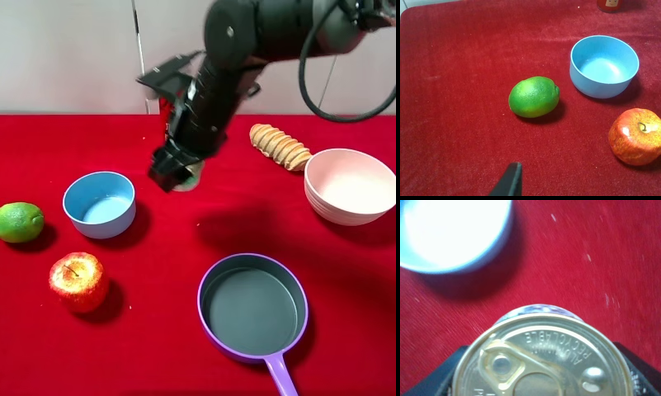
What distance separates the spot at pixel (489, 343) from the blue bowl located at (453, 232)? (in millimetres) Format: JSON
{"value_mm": 168}

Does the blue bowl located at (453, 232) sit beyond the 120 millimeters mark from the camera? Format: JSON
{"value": true}

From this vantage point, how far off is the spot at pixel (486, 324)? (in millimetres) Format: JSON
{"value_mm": 231}

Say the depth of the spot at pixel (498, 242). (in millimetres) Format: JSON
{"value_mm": 207}

